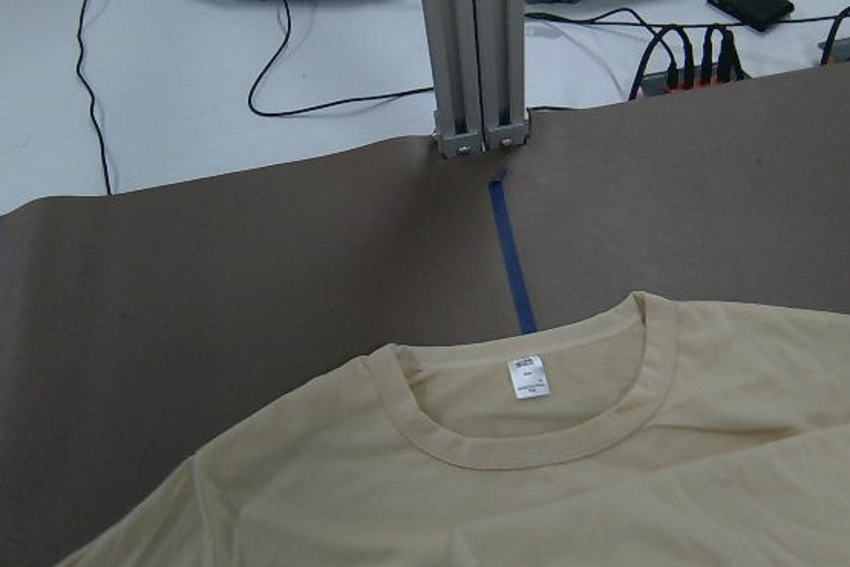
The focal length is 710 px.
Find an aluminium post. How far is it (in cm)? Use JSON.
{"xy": [464, 25], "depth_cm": 43.7}
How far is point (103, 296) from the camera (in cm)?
51.5
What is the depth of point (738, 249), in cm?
46.3
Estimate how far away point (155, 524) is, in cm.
41.6
